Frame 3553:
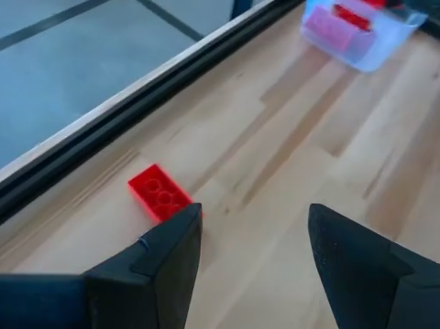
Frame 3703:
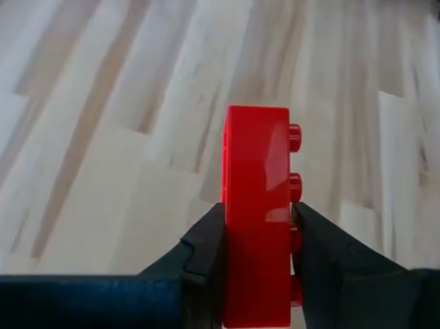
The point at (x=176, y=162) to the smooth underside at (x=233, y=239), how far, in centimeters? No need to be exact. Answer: Approximately 17 centimetres.
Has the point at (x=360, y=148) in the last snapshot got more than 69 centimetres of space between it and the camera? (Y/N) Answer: N
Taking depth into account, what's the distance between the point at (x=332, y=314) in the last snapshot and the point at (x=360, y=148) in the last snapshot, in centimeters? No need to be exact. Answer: 26 centimetres or so.
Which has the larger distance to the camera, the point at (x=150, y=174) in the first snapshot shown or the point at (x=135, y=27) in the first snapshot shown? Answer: That would be the point at (x=135, y=27) in the first snapshot shown.
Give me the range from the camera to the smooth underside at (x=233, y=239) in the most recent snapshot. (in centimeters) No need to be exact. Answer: About 9 centimetres from the camera.
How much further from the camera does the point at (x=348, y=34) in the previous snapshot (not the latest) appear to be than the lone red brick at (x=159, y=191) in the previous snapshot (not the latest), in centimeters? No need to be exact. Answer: Looks like 12 centimetres.
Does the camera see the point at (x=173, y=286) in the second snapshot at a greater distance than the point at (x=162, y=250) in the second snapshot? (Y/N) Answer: N
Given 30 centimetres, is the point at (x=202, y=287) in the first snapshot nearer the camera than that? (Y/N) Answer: Y
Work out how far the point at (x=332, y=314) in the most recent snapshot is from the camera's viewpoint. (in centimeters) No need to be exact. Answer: The camera is 7 centimetres from the point at (x=332, y=314) in the most recent snapshot.
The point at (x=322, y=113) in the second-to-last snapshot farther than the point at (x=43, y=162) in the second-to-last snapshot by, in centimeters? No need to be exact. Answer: Around 9 centimetres, I think.
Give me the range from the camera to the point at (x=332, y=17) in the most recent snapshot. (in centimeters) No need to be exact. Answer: It's roughly 36 centimetres from the lens.
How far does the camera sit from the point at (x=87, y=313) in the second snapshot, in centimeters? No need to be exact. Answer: 4 centimetres.
